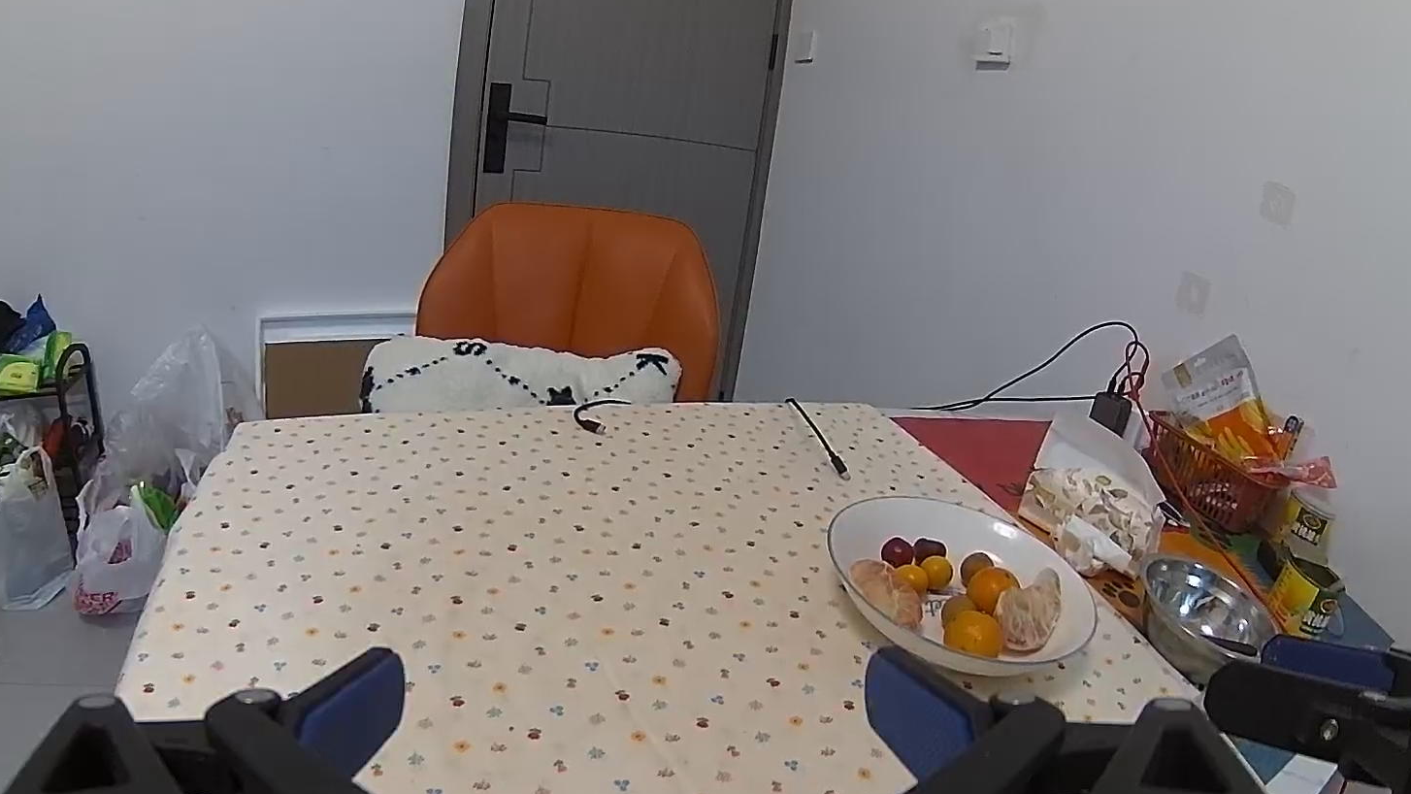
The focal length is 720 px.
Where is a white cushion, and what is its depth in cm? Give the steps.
Position in the image: (521, 375)
Edge pixels: (363, 375), (682, 369)
Size in the image = √((682 − 363)² + (375 − 369)²) = 319 px
Real size ≈ 47.9 cm
Distance = focal length × real size / size in the image = 720 × 47.9 / 319 = 108.1 cm
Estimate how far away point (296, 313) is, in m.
1.706
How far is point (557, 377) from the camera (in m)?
1.067
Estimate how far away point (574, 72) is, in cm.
164.7
